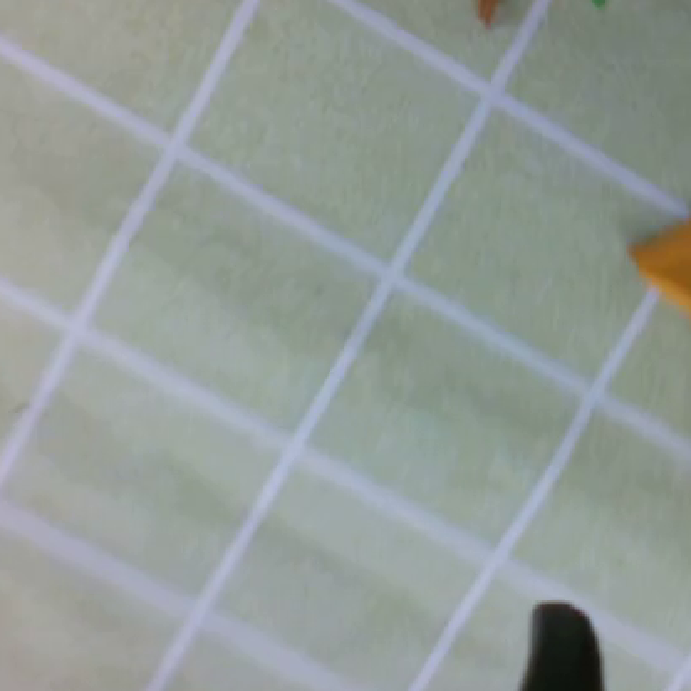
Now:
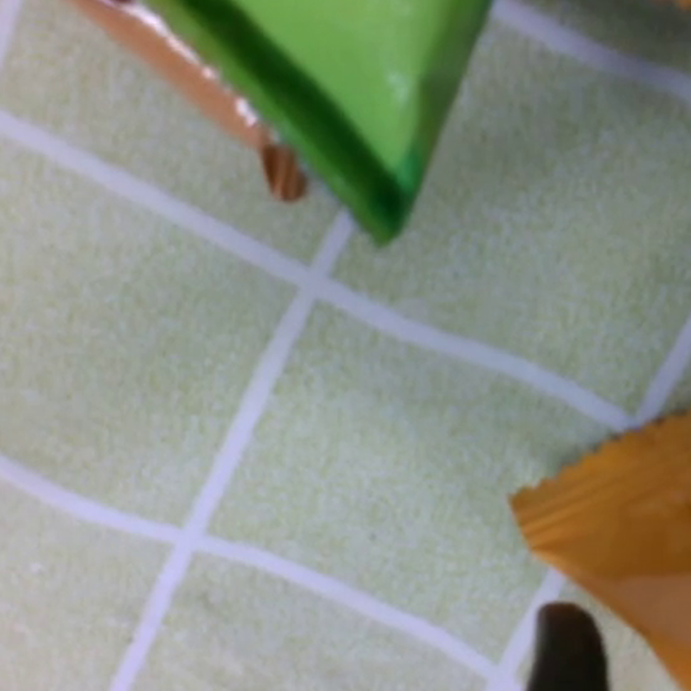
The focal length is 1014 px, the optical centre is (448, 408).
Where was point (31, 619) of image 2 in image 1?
[264, 339]
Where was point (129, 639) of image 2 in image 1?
[335, 358]
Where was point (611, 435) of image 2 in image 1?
[679, 224]
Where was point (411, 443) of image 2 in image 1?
[546, 222]
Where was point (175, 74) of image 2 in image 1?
out of view
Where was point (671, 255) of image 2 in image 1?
out of view
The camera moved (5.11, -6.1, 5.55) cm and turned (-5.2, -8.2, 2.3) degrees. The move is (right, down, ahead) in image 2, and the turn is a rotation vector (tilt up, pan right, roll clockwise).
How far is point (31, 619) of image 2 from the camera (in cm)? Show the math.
Same point in image 1: (264, 339)
Lens distortion: small
Corrected for the turn = (264, 339) rotated by (5.2, 8.2, -2.3) degrees = (406, 252)
Shift in x = 406 - 31 = 375 px
Pixels from centre = 406 - 448 = -42 px
Depth = (focal length × move right - pixels from centre × move ahead) / shift = (1014 × 5.11 - (-42) × 5.55) / 375 = (5181.54 - (-233.1)) / 375 = 5414.64 / 375 = 14.4 cm
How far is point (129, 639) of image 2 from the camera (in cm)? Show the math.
Same point in image 1: (335, 358)
Lens distortion: small
Corrected for the turn = (335, 358) rotated by (5.2, 8.2, -2.3) degrees = (477, 267)
Shift in y = 267 - 639 = -372 px
Pixels from centre = 267 - 408 = -141 px
Depth = (focal length × move down - pixels from centre × move ahead) / shift = (1014 × (-6.1) - (-141) × 5.55) / (-372) = (-6185.4 - (-782.55)) / (-372) = -5402.85 / (-372) = 14.5 cm
